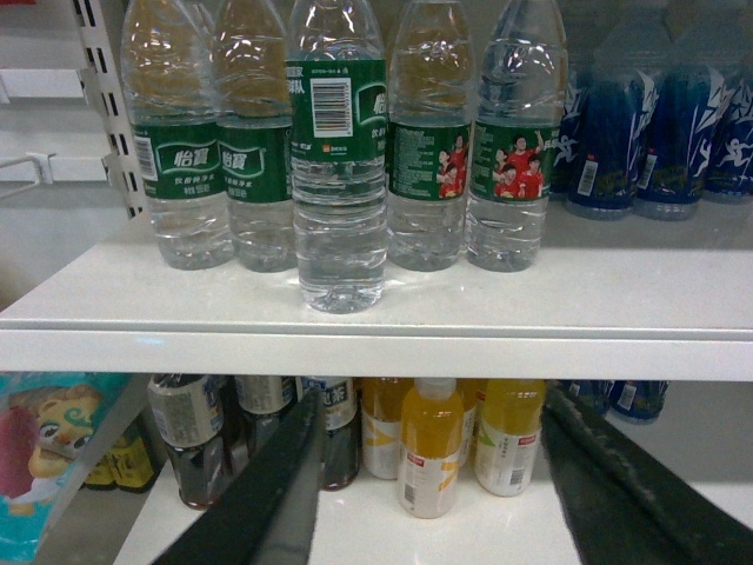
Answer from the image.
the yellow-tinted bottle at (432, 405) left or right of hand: right
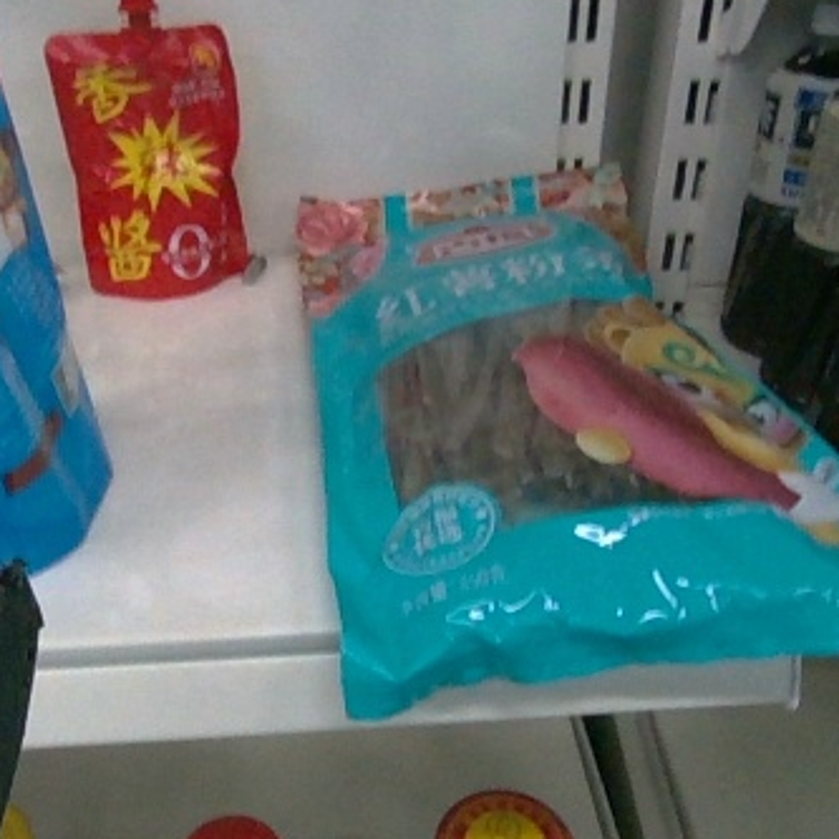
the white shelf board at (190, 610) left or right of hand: left
